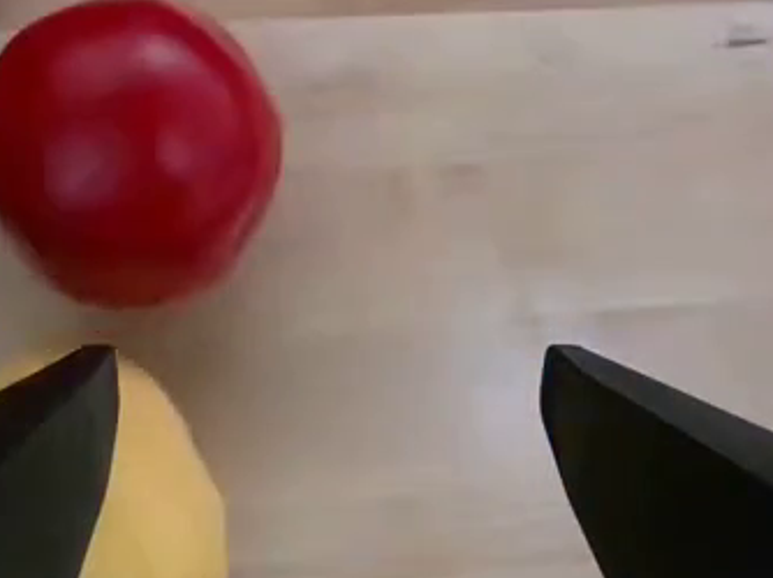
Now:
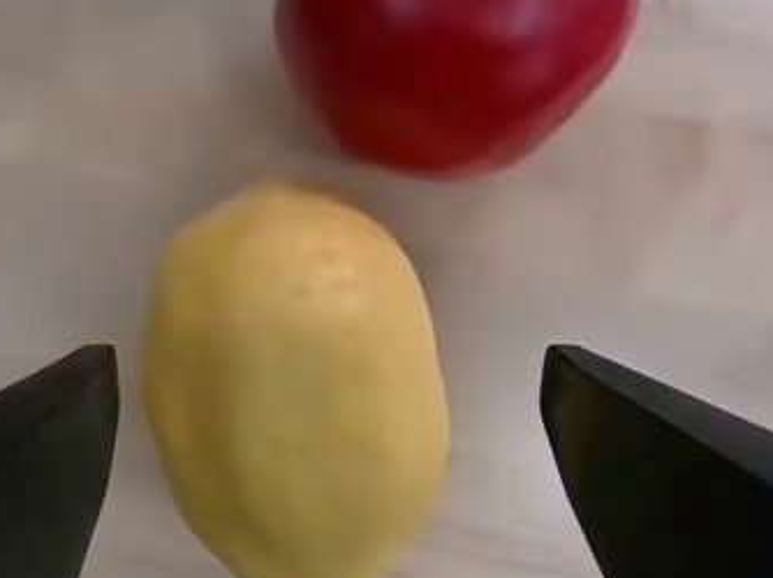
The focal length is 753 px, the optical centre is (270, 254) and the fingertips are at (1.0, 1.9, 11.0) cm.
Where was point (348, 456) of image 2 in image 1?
[128, 577]
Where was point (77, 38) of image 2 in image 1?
out of view
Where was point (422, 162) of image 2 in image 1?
[146, 298]
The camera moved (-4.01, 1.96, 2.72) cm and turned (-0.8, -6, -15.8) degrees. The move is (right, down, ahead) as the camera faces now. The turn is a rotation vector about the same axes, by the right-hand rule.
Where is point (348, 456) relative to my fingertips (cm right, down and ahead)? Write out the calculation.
In image 1: (128, 577)
Lens distortion: small
With the camera's turn undone = (128, 577) rotated by (0.8, 6, 15.8) degrees = (129, 520)
Parallax in x = 129 - 348 = -219 px
Pixels from centre = 129 - 270 = -141 px
Depth = (focal length * move right - pixels from centre * move ahead) / parallax = (753 * (-4.01) - (-141) * 2.72) / (-219) = (-3019.53 - (-383.52)) / (-219) = -2636.01 / (-219) = 12.0 cm
Right of the camera = (x - centre x) * depth / focal length = (348 - 270) * 12.0 / 753 = 1.2 cm
Down from the camera = (y - centre y) * depth / focal length = (456 - 254) * 12.0 / 753 = 3.2 cm
Offset = (right, down, depth) - fingertips = (1.2, 3.2, 12.0) - (1.0, 1.9, 11.0) = (0.2, 1.3, 1.0) cm
Between the fingers? maybe
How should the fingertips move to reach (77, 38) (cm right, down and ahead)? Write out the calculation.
In image 1: out of view, so can't triangulate
Depth: about 18.2 cm
Right of the camera = (x - centre x) * depth / focal length = (77 - 270) * 18.2 / 753 = -4.7 cm
Down from the camera = (y - centre y) * depth / focal length = (38 - 254) * 18.2 / 753 = -5.2 cm
Offset = (right, down, depth) - fingertips = (-4.7, -5.2, 18.2) - (1.0, 1.9, 11.0) = (-5.7, -7.1, 7.2) cm
Between the fingers? no
